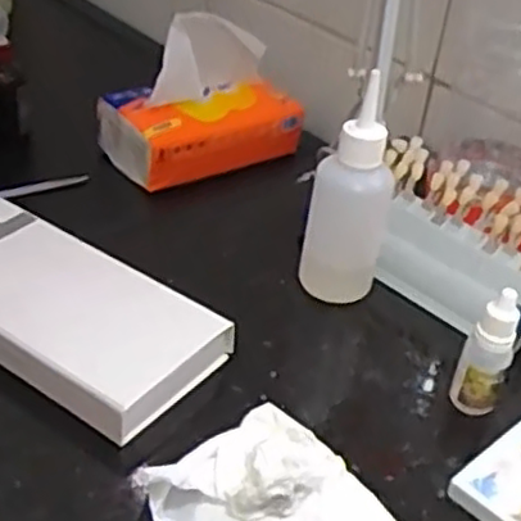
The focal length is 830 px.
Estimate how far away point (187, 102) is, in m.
0.738
